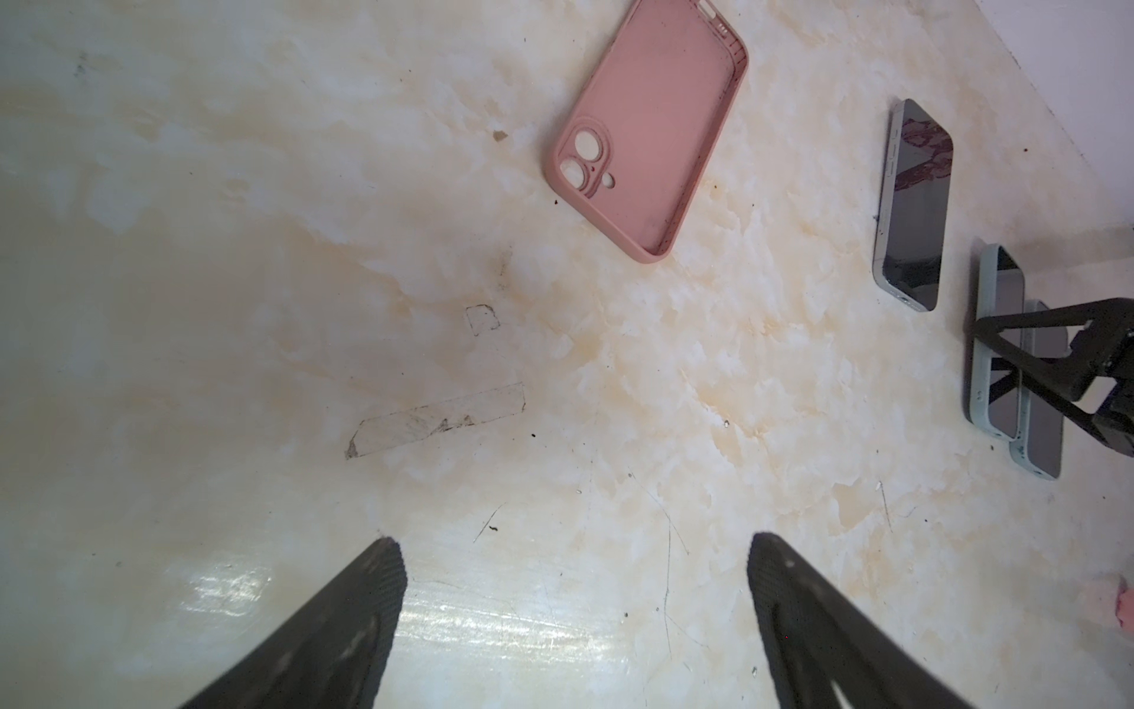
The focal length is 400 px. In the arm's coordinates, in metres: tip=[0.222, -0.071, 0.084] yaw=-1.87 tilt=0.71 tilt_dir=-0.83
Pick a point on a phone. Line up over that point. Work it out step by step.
Phone: pixel (919, 153)
Going straight down, the gripper lands at: (495, 492)
Error right in the image ≈ 0.324 m
Error up in the image ≈ 0.209 m
Image right, in the arm's axes = (cos(yaw), sin(yaw)) = (cos(-1.87), sin(-1.87)) = (-0.295, -0.956)
Image up, in the arm's axes = (-sin(yaw), cos(yaw)) = (0.956, -0.295)
Move = error right × image right + error up × image up = 0.324 × (-0.295, -0.956) + 0.209 × (0.956, -0.295) = (0.104, -0.371) m
Goal = tip + move = (0.222, -0.071) + (0.104, -0.371) = (0.326, -0.442) m
Distance to move = √(0.104² + (-0.371)²) = 0.385 m
Lined up already (within 0.02 m)? 0.385 ≥ 0.02, so no
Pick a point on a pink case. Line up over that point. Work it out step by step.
Pink case: pixel (655, 101)
Going straight down, the gripper lands at: (495, 492)
Error right in the image ≈ 0.081 m
Error up in the image ≈ 0.183 m
Image right, in the arm's axes = (cos(yaw), sin(yaw)) = (cos(-1.87), sin(-1.87)) = (-0.295, -0.956)
Image up, in the arm's axes = (-sin(yaw), cos(yaw)) = (0.956, -0.295)
Move = error right × image right + error up × image up = 0.081 × (-0.295, -0.956) + 0.183 × (0.956, -0.295) = (0.151, -0.131) m
Goal = tip + move = (0.222, -0.071) + (0.151, -0.131) = (0.373, -0.202) m
Distance to move = √(0.151² + (-0.131)²) = 0.200 m
Lined up already (within 0.02 m)? 0.200 ≥ 0.02, so no
